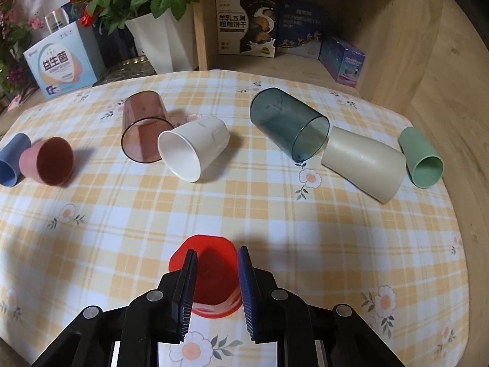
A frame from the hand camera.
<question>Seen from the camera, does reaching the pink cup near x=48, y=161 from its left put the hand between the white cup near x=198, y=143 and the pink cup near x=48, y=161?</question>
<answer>no</answer>
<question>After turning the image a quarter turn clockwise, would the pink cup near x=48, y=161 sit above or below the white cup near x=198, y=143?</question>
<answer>above</answer>
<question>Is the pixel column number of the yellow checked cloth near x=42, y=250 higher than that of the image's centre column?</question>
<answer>no</answer>
